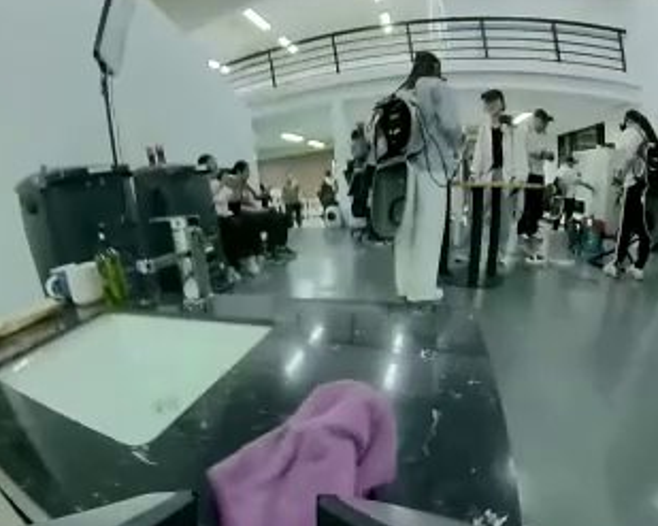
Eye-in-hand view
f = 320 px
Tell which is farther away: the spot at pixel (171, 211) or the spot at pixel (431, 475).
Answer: spot at pixel (171, 211)
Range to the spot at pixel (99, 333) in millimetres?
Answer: 489
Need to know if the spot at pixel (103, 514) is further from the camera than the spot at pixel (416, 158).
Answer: no
